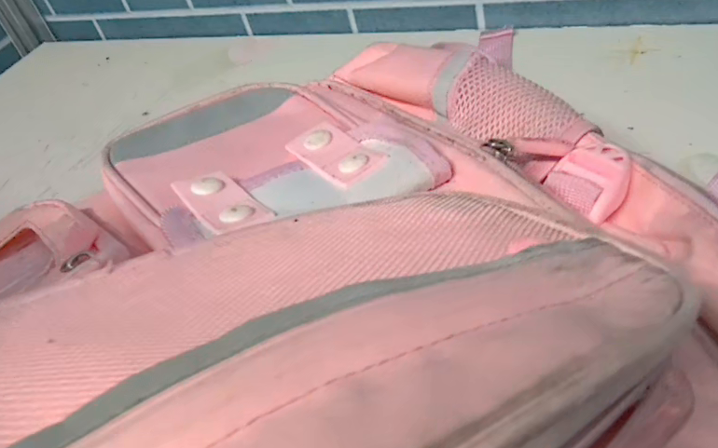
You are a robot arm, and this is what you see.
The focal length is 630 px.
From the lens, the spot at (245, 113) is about 391 millimeters away.
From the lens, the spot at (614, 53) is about 450 millimeters away.
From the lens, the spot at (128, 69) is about 666 millimeters away.
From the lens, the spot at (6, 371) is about 170 millimeters away.
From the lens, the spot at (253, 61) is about 599 millimeters away.
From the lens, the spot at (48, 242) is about 358 millimeters away.
